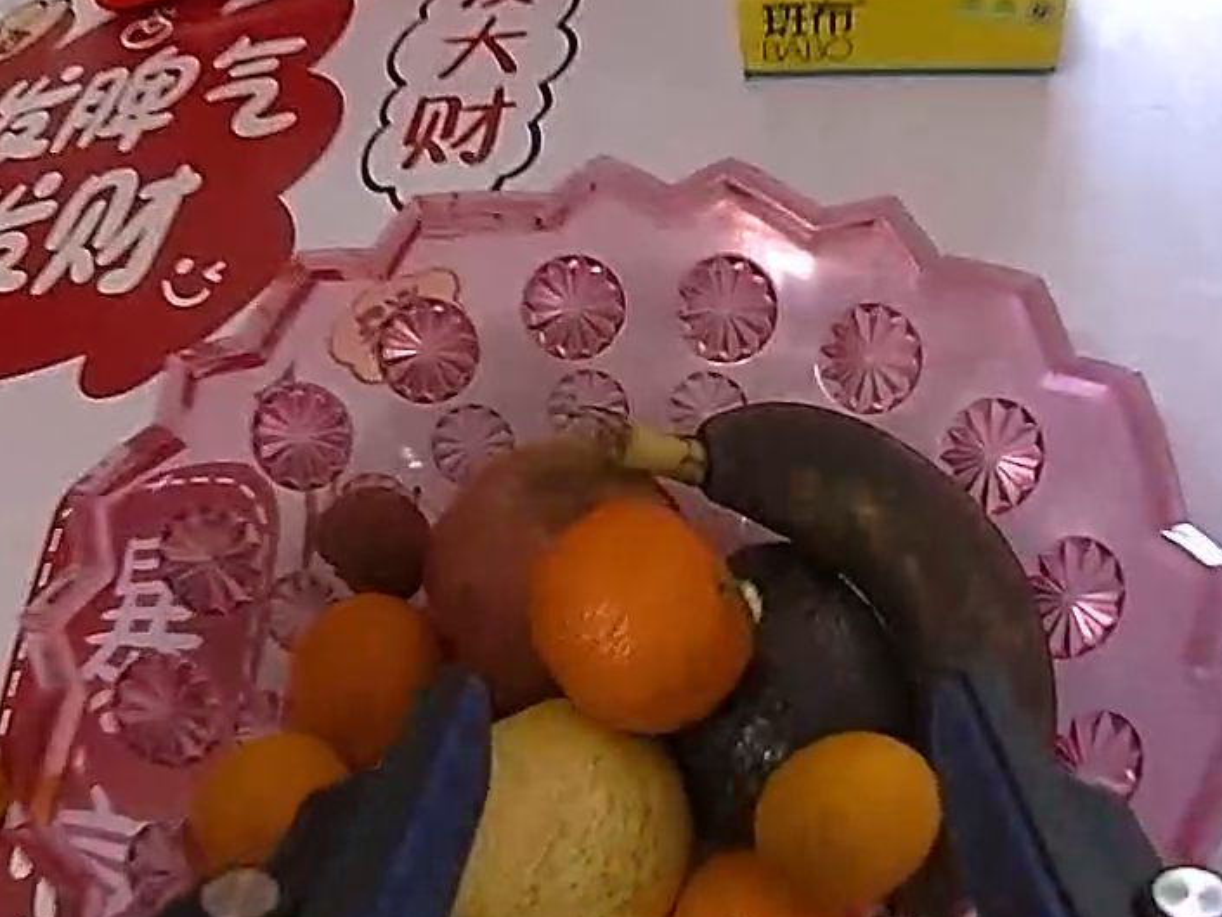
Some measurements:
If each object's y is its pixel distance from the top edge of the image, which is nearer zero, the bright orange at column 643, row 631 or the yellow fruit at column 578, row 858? the bright orange
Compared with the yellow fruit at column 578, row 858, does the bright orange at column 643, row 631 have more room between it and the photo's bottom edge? yes
